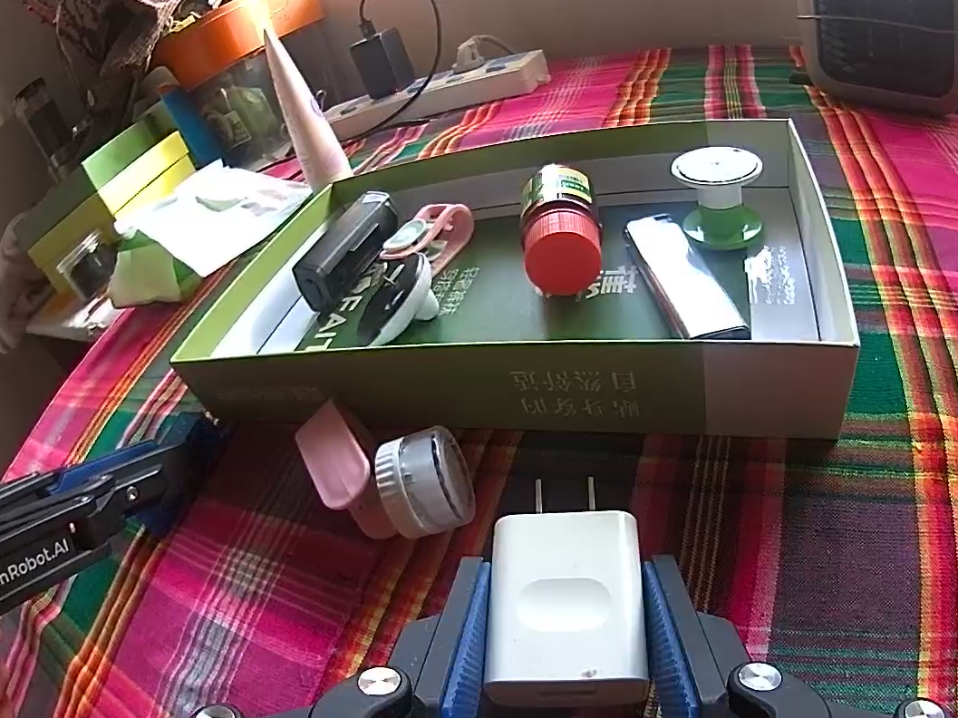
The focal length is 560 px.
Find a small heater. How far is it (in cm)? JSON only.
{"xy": [914, 27], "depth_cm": 22.0}
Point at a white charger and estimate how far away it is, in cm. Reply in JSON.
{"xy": [566, 612], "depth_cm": 10.5}
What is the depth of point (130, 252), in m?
0.290
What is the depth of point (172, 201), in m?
0.321
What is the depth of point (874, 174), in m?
0.224
